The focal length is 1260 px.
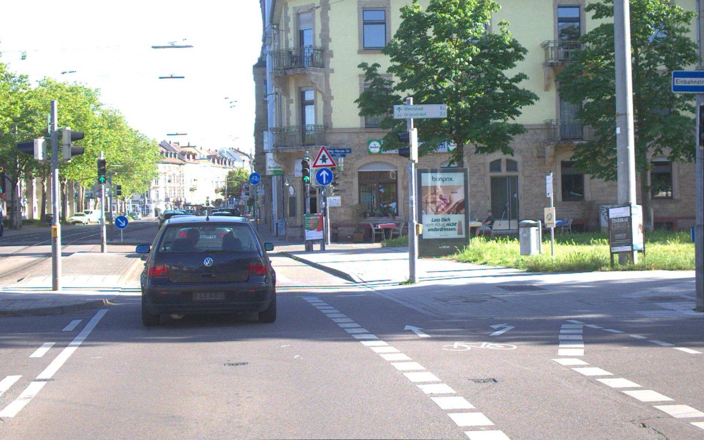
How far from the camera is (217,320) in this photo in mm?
15059

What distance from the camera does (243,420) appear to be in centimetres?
890

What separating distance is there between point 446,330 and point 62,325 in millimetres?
5193

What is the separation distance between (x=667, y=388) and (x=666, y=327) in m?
5.43

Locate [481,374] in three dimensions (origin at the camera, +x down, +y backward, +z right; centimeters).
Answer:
(140, -1114, 117)

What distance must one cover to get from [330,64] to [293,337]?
43445 millimetres

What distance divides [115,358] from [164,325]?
2.41 meters

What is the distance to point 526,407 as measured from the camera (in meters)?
9.48

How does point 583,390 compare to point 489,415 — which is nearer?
point 489,415

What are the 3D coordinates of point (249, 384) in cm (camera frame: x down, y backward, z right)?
(145, -1084, -86)

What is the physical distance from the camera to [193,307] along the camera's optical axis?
15.0 meters

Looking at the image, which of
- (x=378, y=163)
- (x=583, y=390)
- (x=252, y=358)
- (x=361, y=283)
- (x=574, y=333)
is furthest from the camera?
(x=378, y=163)

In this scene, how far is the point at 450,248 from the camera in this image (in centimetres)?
3305

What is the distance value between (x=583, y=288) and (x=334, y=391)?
1185cm

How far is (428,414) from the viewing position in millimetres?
9018

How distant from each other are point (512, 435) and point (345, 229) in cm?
4896

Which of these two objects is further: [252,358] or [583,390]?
[252,358]

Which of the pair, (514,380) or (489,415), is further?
(514,380)

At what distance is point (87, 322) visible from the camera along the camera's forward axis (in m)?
16.9

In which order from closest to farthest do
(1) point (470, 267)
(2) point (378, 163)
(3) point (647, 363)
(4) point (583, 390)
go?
(4) point (583, 390) → (3) point (647, 363) → (1) point (470, 267) → (2) point (378, 163)

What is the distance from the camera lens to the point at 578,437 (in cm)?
819

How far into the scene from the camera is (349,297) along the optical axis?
21.6m

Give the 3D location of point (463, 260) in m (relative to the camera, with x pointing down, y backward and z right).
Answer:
(1.13, -31.79, 2.88)
